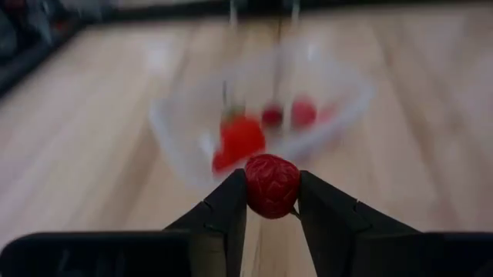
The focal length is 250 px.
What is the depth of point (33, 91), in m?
0.362
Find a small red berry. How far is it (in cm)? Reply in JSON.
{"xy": [271, 183], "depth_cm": 9.5}
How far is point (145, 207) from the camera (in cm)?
21.2
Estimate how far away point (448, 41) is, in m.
0.325
